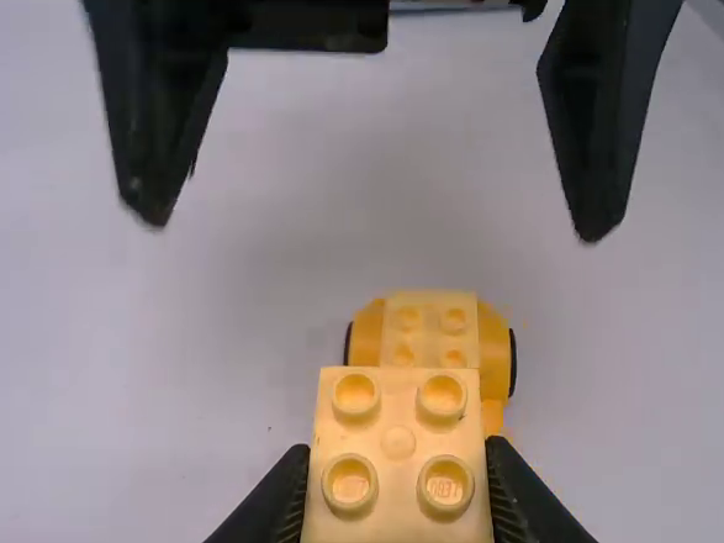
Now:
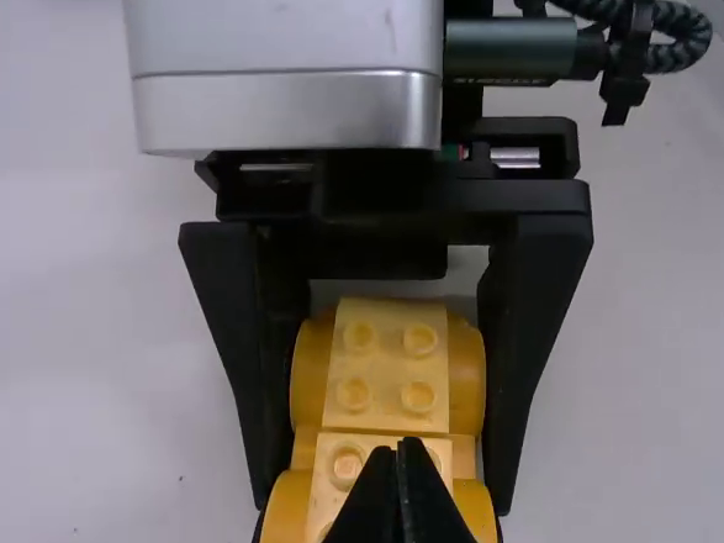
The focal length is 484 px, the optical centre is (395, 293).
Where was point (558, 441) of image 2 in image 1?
[583, 393]
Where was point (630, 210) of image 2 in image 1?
[641, 198]
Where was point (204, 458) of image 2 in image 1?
[288, 414]
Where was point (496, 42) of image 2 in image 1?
moved
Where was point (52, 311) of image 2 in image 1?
[153, 304]
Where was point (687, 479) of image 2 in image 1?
[697, 421]
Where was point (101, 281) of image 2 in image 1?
[190, 279]
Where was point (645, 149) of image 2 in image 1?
[654, 144]
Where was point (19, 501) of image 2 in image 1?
[147, 449]
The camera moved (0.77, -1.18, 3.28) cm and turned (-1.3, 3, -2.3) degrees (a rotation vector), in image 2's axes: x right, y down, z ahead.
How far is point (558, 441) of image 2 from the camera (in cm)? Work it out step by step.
Same point in image 1: (583, 393)
Lens distortion: small
With the camera's turn undone = (583, 393) rotated by (1.3, -3, 2.3) degrees = (550, 387)
Disparity in y = 387 - 441 = -54 px
Pixels from centre = 387 - 293 = 94 px
Depth = (focal length · move down - pixels from centre · move ahead) / disparity = (484 · (-1.18) - 94 · 3.28) / (-54) = (-571.12 - 308.32) / (-54) = -879.44 / (-54) = 16.3 cm
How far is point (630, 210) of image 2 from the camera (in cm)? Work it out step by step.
Same point in image 1: (641, 198)
Lens distortion: small
With the camera's turn undone = (641, 198) rotated by (1.3, -3, 2.3) degrees = (615, 198)
Disparity in x = 615 - 630 = -15 px
Pixels from centre = 615 - 395 = 220 px
Depth = (focal length · move right - pixels from centre · move ahead) / disparity = (484 · 0.77 - 220 · 3.28) / (-15) = (372.68 - 721.6) / (-15) = -348.92 / (-15) = 23.3 cm
